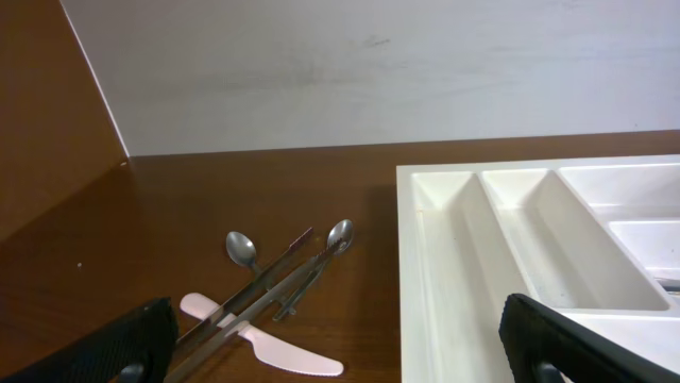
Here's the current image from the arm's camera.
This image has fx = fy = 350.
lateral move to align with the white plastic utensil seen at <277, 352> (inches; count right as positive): -2.0
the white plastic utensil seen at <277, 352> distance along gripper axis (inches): 4.7
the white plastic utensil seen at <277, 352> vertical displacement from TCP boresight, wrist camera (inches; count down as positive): +6.4
